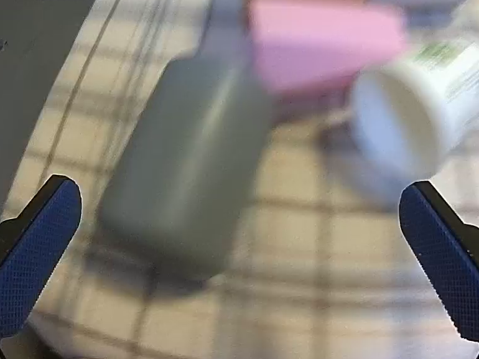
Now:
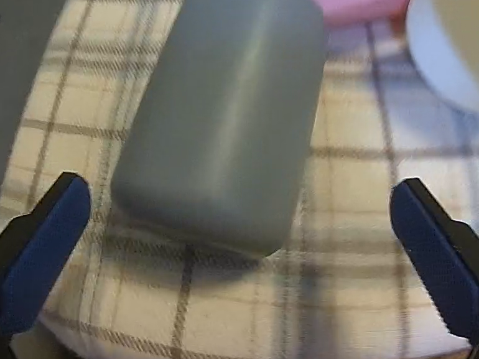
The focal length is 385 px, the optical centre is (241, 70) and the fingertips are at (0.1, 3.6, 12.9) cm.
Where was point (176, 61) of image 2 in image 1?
[151, 122]
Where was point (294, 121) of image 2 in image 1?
[238, 179]
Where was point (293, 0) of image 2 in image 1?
[246, 88]
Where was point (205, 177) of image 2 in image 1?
[167, 214]
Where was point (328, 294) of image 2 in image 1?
[262, 315]
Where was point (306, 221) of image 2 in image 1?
[249, 255]
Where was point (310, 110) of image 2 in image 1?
[252, 171]
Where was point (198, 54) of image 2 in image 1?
[167, 121]
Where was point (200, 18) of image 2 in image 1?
[171, 93]
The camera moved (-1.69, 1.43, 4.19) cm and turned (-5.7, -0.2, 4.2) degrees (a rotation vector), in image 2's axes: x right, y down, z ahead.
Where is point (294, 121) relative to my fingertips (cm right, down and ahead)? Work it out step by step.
Match in image 1: (238, 179)
Lens distortion: small
Without the rotation = (238, 179) rotated by (5.7, 0.2, -4.2) degrees = (246, 139)
Parallax in x = 246 - 294 = -48 px
Pixels from centre = 246 - 241 = 5 px
Depth = (focal length * move right - pixels from centre * move ahead) / parallax = (385 * (-1.69) - 5 * 4.19) / (-48) = (-650.65 - 20.95) / (-48) = -671.6 / (-48) = 14.0 cm
Right of the camera = (x - centre x) * depth / focal length = (294 - 241) * 14.0 / 385 = 1.9 cm
Down from the camera = (y - centre y) * depth / focal length = (121 - 70) * 14.0 / 385 = 1.9 cm
Offset = (right, down, depth) - fingertips = (1.9, 1.9, 14.0) - (0.1, 3.6, 12.9) = (1.8, -1.7, 1.1) cm
Between the fingers? maybe
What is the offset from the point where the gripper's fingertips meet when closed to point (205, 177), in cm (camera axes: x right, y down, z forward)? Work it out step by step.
Match in image 1: (167, 214)
Lens distortion: too large to triangulate
Estimated depth: about 11.3 cm
Right of the camera = (x - centre x) * depth / focal length = (205 - 241) * 11.3 / 385 = -1.1 cm
Down from the camera = (y - centre y) * depth / focal length = (177 - 70) * 11.3 / 385 = 3.1 cm
Offset = (right, down, depth) - fingertips = (-1.1, 3.1, 11.3) - (0.1, 3.6, 12.9) = (-1.2, -0.5, -1.6) cm
Between the fingers? yes
